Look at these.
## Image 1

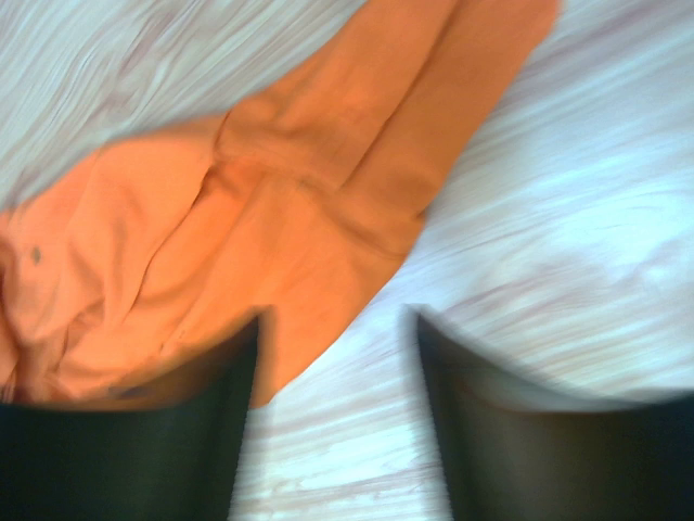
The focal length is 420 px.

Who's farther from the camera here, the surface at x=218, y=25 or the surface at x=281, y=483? the surface at x=281, y=483
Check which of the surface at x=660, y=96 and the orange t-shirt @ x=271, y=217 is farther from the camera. the orange t-shirt @ x=271, y=217
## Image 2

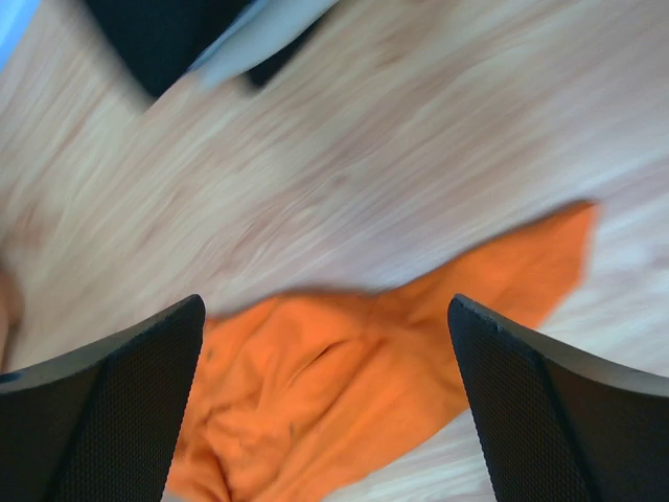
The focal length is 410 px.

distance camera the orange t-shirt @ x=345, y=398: about 358 millimeters
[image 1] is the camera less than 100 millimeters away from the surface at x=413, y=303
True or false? false
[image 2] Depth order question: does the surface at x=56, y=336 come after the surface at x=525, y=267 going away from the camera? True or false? true
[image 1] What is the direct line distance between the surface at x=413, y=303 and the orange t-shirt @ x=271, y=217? about 93 millimeters
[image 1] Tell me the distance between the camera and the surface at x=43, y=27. about 249 millimeters
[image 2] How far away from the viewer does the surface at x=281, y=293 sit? about 386 millimeters
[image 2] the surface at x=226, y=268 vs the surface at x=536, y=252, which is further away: the surface at x=226, y=268
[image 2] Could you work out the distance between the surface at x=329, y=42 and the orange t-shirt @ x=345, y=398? about 297 millimeters
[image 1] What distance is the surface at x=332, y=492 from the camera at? about 301 millimeters
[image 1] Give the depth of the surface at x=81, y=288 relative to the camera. about 318 millimeters
